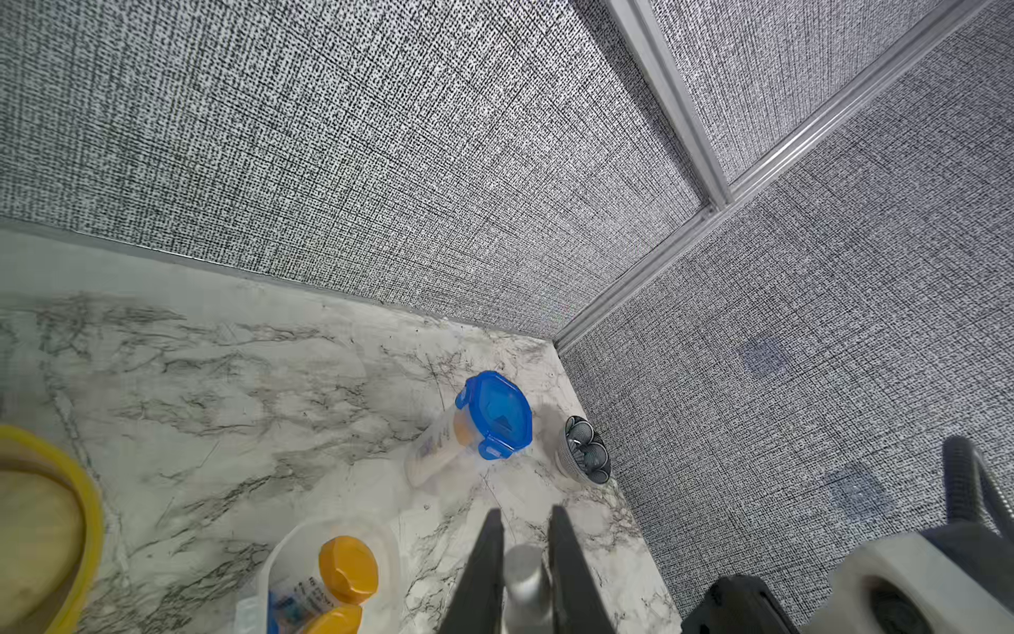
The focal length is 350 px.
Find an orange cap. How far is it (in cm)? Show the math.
Pixel: (346, 556)
Edge pixels: (330, 541), (368, 598)
Size in pixels = sqrt((368 - 330)^2 + (598 - 541)^2) = 69 px
Real size: about 3.9 cm
Depth = focal length * real size / size in pixels = 350 * 3.9 / 69 = 19.8 cm
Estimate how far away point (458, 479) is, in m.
0.45
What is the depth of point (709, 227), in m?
0.73
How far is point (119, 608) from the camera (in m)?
0.22
